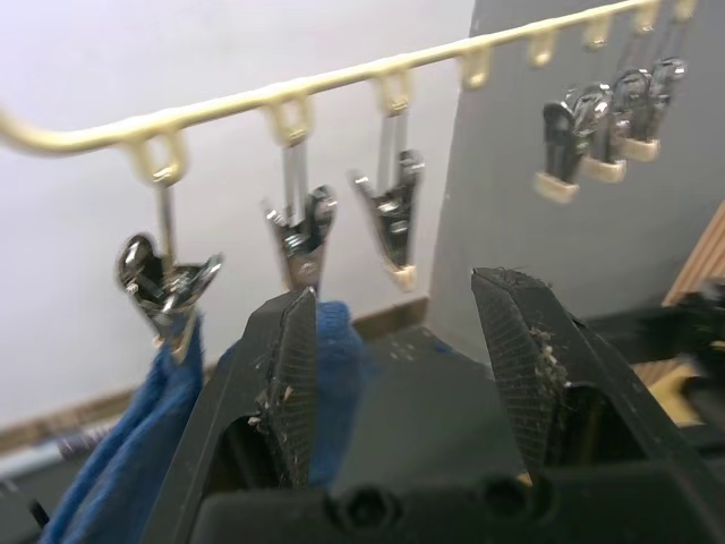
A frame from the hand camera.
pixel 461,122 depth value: 0.898 m
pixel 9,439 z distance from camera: 0.853 m
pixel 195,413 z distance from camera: 0.066 m
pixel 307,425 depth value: 0.079 m
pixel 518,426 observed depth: 0.077 m
